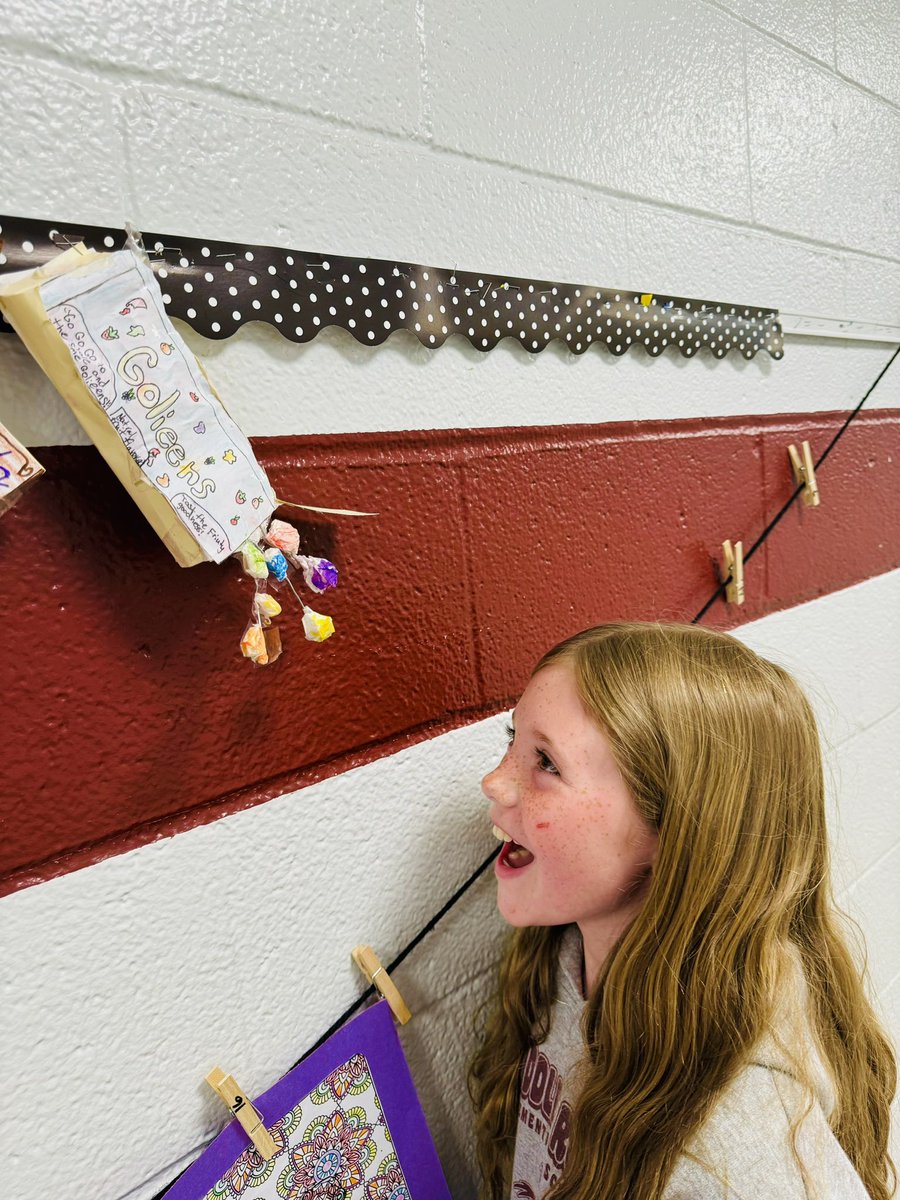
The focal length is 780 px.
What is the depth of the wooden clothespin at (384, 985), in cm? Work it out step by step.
Edges: (357, 946), (406, 1023)
Real size ≈ 9.3 cm
Size in pixels = sqrt((406 - 357)^2 + (1023 - 946)^2) = 91 px
Depth = focal length * real size / size in pixels = 780 * 9.3 / 91 = 79.7 cm
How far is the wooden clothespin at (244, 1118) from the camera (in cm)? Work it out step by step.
Edges: (212, 1069), (276, 1155)
Real size ≈ 9.4 cm
Size in pixels = sqrt((276 - 212)^2 + (1155 - 1069)^2) = 107 px
Depth = focal length * real size / size in pixels = 780 * 9.4 / 107 = 68.5 cm
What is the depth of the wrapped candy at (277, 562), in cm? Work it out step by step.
Edges: (272, 547), (282, 582)
Real size ≈ 2.9 cm
Size in pixels = sqrt((282 - 272)^2 + (582 - 547)^2) = 36 px
Depth = focal length * real size / size in pixels = 780 * 2.9 / 36 = 62.8 cm
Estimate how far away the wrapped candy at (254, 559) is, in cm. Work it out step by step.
Edges: (247, 542), (259, 580)
Real size ≈ 3.1 cm
Size in pixels = sqrt((259 - 247)^2 + (580 - 542)^2) = 40 px
Depth = focal length * real size / size in pixels = 780 * 3.1 / 40 = 60.5 cm
